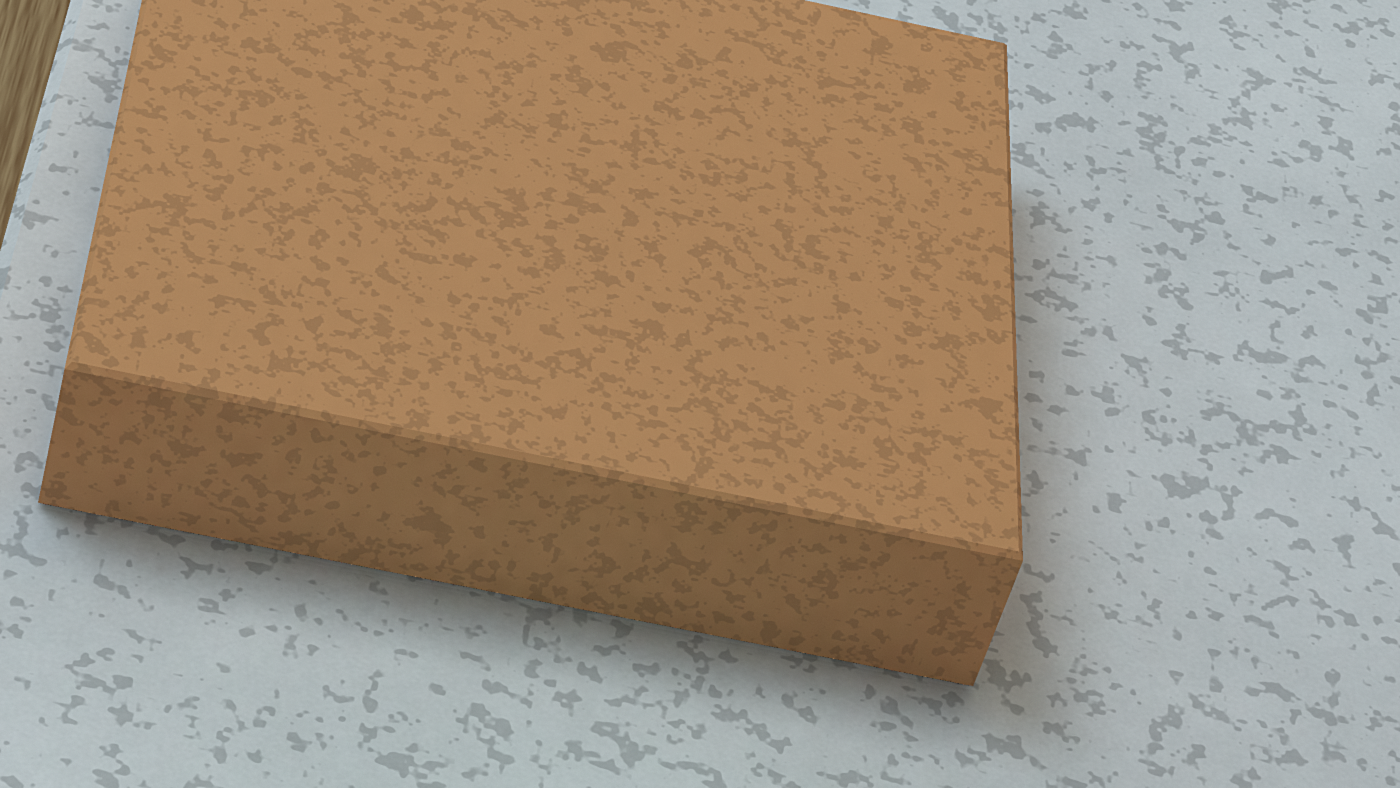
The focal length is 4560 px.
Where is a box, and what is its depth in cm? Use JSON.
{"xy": [569, 309], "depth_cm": 62.4}
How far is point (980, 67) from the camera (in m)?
0.69
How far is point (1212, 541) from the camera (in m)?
0.66
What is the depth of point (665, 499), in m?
0.60
